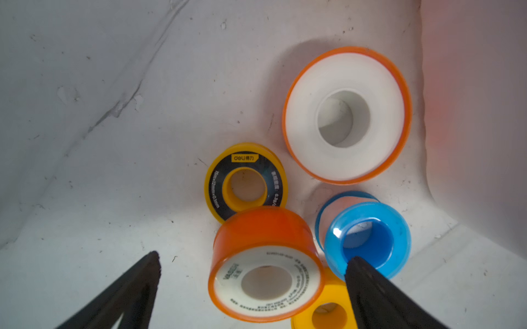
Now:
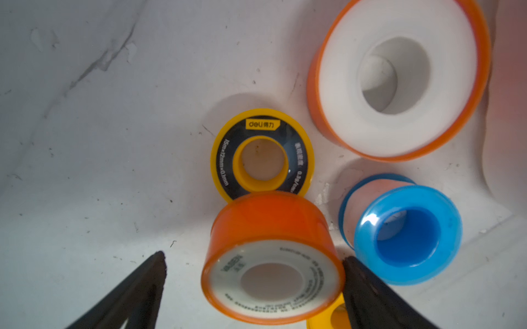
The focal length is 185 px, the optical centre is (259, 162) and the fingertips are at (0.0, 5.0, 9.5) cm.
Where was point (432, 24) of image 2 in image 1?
[368, 81]
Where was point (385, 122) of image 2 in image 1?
[339, 154]
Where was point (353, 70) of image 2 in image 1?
[311, 115]
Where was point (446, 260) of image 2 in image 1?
[400, 263]
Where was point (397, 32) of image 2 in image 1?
[342, 87]
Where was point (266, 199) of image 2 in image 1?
[257, 213]
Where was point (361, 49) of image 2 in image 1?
[317, 100]
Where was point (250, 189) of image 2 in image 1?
[237, 209]
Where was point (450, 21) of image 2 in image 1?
[380, 78]
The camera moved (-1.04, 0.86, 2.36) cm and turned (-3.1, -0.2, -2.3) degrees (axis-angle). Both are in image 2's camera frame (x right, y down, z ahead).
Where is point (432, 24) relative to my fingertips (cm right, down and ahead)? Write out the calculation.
Same point in image 1: (368, 81)
Lens distortion: small
With the camera's turn undone = (368, 81) rotated by (3.1, 0.2, 2.3) degrees = (375, 73)
Parallax in x = 375 - 432 = -57 px
Pixels from centre = 375 - 259 = 116 px
Depth = (focal length · move right - pixels from centre · move ahead) / parallax = (185 · (-1.04) - 116 · 2.36) / (-57) = (-192.4 - 273.76) / (-57) = -466.16 / (-57) = 8.2 cm
Right of the camera ≈ 7.7 cm
Down from the camera ≈ -5.7 cm
Offset = (right, down, depth) - fingertips = (7.7, -5.7, 8.2) - (0.0, 5.0, 9.5) = (7.7, -10.7, -1.3) cm
Between the fingers? no
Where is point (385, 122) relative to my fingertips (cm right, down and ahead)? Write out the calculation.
Same point in image 1: (339, 154)
Lens distortion: small
With the camera's turn undone = (339, 154) rotated by (3.1, 0.2, 2.3) degrees = (340, 147)
Parallax in x = 340 - 385 = -45 px
Pixels from centre = 340 - 259 = 81 px
Depth = (focal length · move right - pixels from centre · move ahead) / parallax = (185 · (-1.04) - 81 · 2.36) / (-45) = (-192.4 - 191.16) / (-45) = -383.56 / (-45) = 8.5 cm
Right of the camera = (x - centre x) · depth / focal length = (385 - 259) · 8.5 / 185 = 5.8 cm
Down from the camera = (y - centre y) · depth / focal length = (122 - 162) · 8.5 / 185 = -1.8 cm
Offset = (right, down, depth) - fingertips = (5.8, -1.8, 8.5) - (0.0, 5.0, 9.5) = (5.8, -6.8, -1.0) cm
Between the fingers? no
